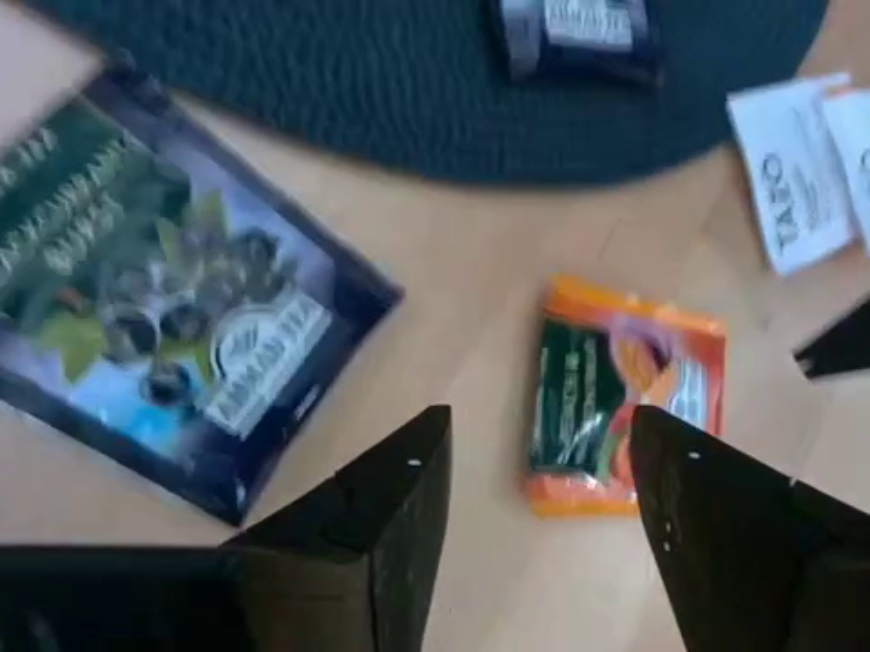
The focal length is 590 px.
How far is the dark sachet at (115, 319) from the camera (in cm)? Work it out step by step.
Real size ~ 6.5 cm
Endpoints: (43, 420), (232, 157)
Size in the image = sqrt((232 - 43)**2 + (420 - 157)**2) = 324 px
Distance = focal length * real size / size in the image = 590 * 6.5 / 324 = 11.8 cm
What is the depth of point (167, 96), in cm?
12.3
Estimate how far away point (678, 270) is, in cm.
19.4
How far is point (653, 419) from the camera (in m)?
0.098
